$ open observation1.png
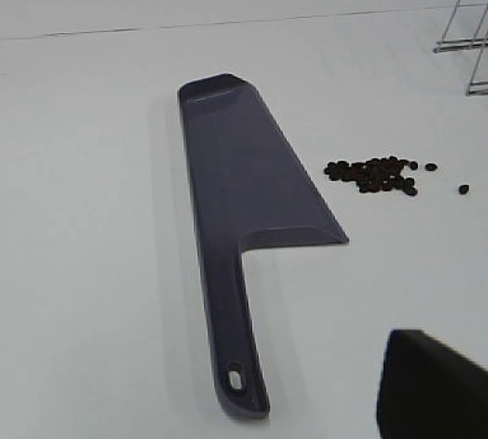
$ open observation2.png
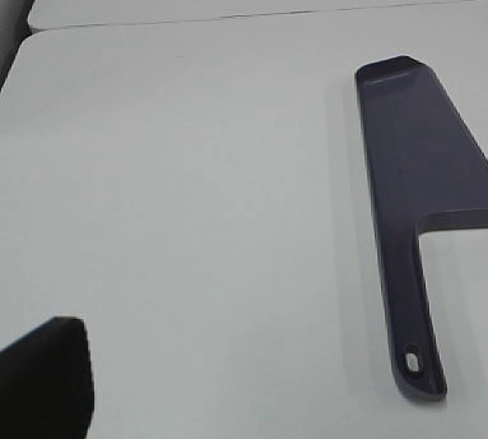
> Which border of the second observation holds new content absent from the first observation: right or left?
left
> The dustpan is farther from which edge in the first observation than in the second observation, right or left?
right
